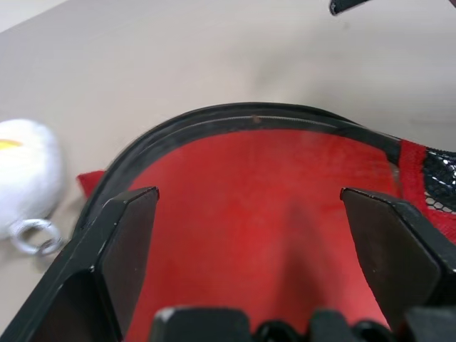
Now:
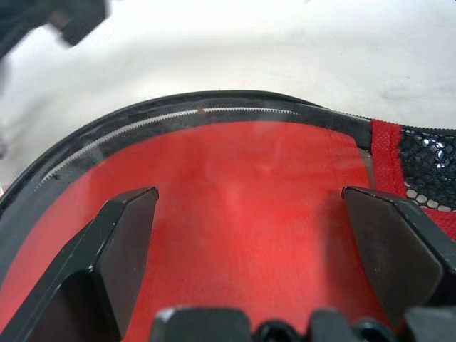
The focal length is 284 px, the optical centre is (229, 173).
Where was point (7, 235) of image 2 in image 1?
[105, 197]
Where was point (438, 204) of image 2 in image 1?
[452, 210]
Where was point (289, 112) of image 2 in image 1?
[334, 124]
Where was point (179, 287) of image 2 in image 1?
[244, 248]
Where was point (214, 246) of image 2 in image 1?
[271, 221]
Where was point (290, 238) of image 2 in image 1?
[332, 221]
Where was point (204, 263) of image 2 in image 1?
[263, 232]
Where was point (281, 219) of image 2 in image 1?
[326, 206]
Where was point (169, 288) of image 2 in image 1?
[236, 247]
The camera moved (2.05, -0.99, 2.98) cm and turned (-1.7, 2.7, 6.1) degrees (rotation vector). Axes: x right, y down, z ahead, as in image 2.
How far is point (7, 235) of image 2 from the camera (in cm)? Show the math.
Same point in image 1: (105, 197)
Lens distortion: small
With the camera's turn undone = (105, 197) rotated by (1.7, -2.7, -6.1) degrees = (92, 203)
Shift in x = 92 - 7 = 85 px
Pixels from centre = 92 - 229 = -137 px
Depth = (focal length * move right - pixels from centre * move ahead) / shift = (284 * 2.05 - (-137) * 2.98) / 85 = (582.2 - (-408.26)) / 85 = 990.46 / 85 = 11.7 cm
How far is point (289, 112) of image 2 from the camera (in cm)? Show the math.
Same point in image 1: (334, 124)
Lens distortion: small
With the camera's turn undone = (334, 124) rotated by (1.7, -2.7, -6.1) degrees = (313, 106)
Shift in x = 313 - 289 = 24 px
Pixels from centre = 313 - 229 = 84 px
Depth = (focal length * move right - pixels from centre * move ahead) / shift = (284 * 2.05 - 84 * 2.98) / 24 = (582.2 - 250.32) / 24 = 331.88 / 24 = 13.8 cm
